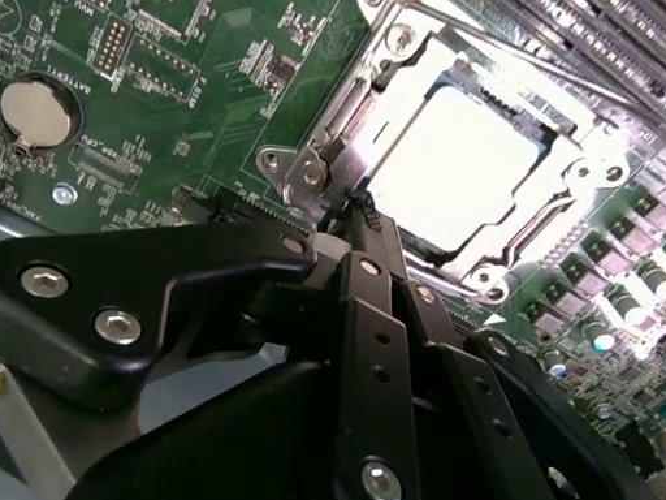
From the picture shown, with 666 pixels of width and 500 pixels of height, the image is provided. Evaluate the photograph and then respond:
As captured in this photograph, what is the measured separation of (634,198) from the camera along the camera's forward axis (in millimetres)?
174

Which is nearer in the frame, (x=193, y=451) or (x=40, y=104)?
(x=193, y=451)

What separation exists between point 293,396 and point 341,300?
0.028 m

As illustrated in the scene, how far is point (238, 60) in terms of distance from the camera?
15.0cm

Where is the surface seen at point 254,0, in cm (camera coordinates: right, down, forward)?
(-2.2, -6.8, 14.2)

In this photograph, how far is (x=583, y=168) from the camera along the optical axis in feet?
0.535

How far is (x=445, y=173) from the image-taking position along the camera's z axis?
16.0cm

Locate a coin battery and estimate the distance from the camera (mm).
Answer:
[37,112], 151 mm

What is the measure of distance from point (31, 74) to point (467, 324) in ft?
0.546

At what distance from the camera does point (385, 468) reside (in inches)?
2.58

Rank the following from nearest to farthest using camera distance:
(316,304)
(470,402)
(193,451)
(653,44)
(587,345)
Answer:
(193,451)
(470,402)
(316,304)
(653,44)
(587,345)

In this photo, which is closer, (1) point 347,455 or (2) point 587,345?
(1) point 347,455

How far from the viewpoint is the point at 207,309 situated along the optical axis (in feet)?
0.324

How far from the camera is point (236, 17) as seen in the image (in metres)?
0.144

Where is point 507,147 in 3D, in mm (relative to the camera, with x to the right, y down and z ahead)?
(52, -31, 156)

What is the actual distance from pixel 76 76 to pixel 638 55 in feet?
0.535

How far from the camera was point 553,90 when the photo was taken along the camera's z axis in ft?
0.504

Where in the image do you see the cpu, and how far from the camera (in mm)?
(458, 172), 160 mm

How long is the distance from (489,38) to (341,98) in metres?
0.044
